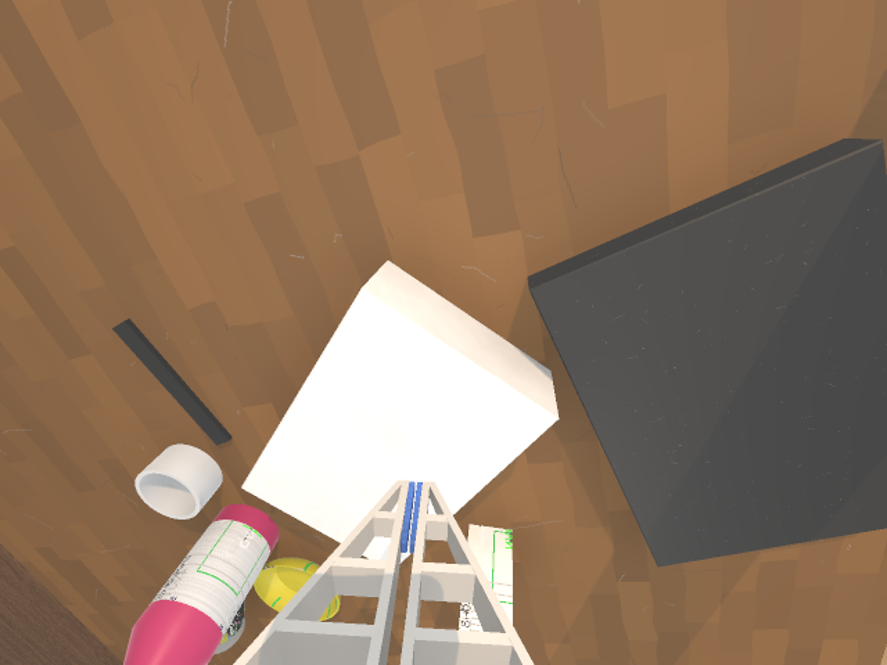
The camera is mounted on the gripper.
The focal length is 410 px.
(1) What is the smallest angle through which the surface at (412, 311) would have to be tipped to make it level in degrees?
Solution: 90
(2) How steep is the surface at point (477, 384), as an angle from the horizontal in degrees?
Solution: 0
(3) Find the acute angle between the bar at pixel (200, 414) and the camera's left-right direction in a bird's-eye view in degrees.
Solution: 62
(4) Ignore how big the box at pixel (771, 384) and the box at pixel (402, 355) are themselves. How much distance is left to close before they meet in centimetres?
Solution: 1
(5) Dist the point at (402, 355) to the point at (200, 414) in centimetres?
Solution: 18
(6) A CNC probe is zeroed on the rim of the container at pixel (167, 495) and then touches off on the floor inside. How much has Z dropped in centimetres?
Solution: 2
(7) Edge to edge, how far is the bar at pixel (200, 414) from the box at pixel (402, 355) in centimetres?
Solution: 4
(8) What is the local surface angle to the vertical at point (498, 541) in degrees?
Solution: 0
